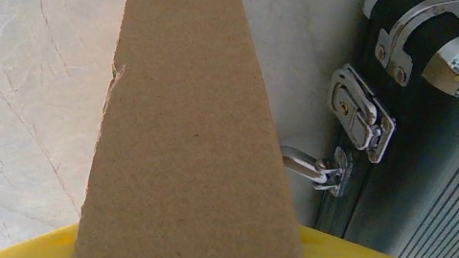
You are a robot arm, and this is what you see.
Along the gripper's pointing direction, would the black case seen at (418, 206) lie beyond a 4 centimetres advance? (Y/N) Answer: Y
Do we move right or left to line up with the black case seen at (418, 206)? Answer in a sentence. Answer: The lateral correction needed for the black case seen at (418, 206) is to the right.
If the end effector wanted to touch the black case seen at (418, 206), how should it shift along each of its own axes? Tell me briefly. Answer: Go 9.8 centimetres right, 3.6 centimetres down and 5.1 centimetres forward.
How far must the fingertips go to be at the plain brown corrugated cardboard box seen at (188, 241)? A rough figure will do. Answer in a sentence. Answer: Distance from the claw tips to the plain brown corrugated cardboard box seen at (188, 241) is estimated at 1 inch.
